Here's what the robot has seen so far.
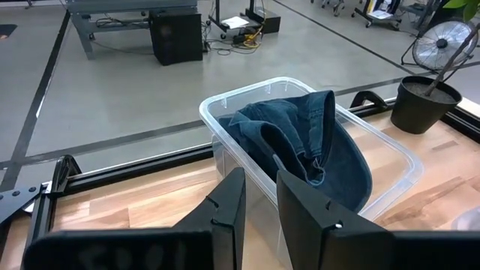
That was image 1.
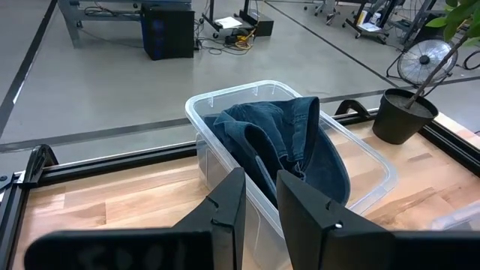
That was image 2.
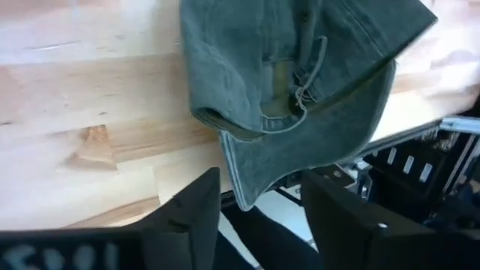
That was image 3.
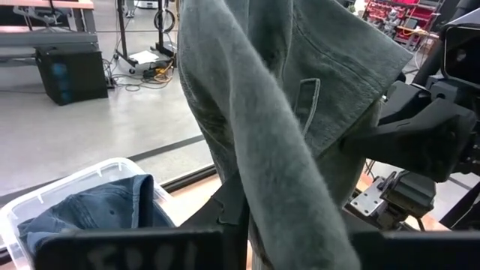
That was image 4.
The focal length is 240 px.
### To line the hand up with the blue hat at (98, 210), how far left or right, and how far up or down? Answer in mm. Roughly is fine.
I'd say 228 mm left and 173 mm down.

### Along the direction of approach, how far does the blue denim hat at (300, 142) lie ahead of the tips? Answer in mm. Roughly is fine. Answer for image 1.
About 225 mm, forward only.

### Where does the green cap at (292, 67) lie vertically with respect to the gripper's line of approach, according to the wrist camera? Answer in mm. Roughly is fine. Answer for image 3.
Target offset 38 mm up.

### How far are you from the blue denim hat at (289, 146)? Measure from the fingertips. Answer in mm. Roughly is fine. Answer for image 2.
roughly 254 mm

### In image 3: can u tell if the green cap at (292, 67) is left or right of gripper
It's right for the green cap at (292, 67).

